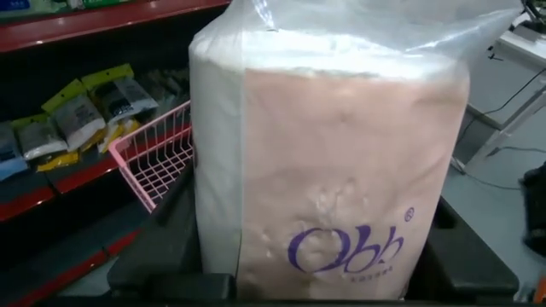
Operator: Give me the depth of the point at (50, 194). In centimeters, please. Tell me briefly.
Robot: Approximately 78.5 cm.
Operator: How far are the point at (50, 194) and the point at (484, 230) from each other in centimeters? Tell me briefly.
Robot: About 191.2 cm apart.
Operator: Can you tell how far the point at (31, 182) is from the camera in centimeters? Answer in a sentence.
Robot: It's about 77.9 cm away.
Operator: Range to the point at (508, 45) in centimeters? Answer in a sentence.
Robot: I'd estimate 129.0 cm.
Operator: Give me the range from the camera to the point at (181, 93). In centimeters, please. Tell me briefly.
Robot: Around 99.0 cm.
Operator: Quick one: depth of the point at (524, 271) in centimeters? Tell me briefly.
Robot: Maybe 138.2 cm.
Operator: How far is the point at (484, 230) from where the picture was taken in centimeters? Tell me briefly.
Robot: 147.9 cm.
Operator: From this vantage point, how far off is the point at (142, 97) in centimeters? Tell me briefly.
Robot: Somewhere near 89.3 cm.
